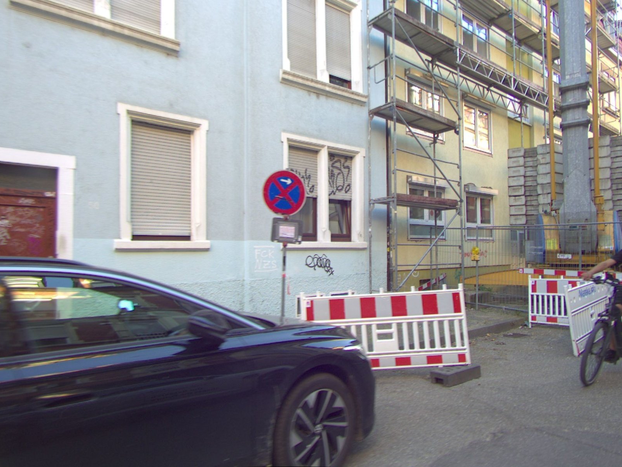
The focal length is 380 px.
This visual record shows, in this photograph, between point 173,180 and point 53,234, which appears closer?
point 53,234

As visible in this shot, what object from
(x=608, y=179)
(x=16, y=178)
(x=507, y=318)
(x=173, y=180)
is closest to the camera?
(x=16, y=178)

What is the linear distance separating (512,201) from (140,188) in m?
10.7

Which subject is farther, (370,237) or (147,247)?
(370,237)

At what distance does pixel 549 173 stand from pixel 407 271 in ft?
16.1

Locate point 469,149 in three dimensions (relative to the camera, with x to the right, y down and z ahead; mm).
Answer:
(4989, -2560, 12426)

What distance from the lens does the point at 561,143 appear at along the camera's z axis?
9578 millimetres

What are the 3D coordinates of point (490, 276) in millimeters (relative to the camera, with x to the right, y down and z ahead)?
(4797, 1094, 10509)

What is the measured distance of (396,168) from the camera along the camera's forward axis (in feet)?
33.2

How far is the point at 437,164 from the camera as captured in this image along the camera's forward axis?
11.3 m

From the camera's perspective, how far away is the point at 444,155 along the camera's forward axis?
1152cm

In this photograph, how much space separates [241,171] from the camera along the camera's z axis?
7273 millimetres

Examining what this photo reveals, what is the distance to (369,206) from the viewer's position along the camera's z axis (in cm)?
894

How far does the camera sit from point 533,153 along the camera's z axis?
38.8 feet

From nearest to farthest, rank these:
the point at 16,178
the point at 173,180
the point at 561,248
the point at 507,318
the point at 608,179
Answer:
the point at 16,178 → the point at 173,180 → the point at 507,318 → the point at 561,248 → the point at 608,179

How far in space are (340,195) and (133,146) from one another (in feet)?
15.0

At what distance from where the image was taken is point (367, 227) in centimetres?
896

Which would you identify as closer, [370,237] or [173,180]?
[173,180]

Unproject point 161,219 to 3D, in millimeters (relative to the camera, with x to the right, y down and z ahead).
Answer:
(-2581, -228, 6477)

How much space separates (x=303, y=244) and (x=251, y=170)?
71.5 inches

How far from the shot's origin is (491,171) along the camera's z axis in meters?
13.2

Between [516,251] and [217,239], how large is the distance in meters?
12.0

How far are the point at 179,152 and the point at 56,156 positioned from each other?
1.93 m
